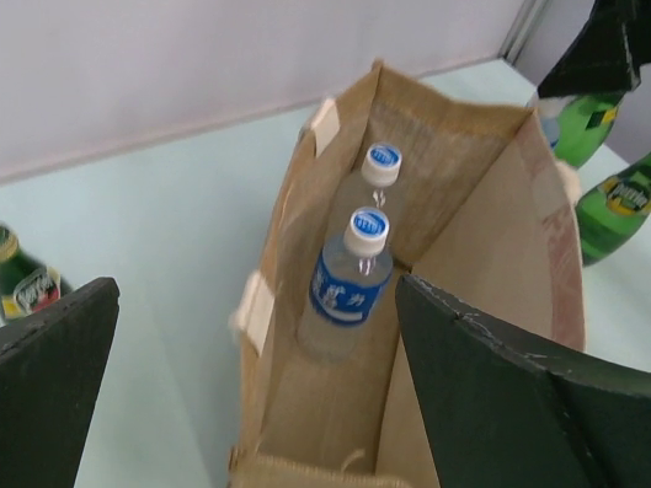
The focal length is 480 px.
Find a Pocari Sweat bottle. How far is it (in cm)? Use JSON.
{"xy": [353, 267], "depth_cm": 37.3}
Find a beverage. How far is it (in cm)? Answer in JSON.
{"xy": [371, 187], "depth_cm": 41.8}
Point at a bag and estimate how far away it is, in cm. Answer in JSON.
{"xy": [332, 446], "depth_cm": 45.5}
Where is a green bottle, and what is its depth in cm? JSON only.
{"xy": [28, 285], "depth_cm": 40.0}
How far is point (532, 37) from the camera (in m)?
0.856
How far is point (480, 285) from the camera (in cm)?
41.5
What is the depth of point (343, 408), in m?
0.477
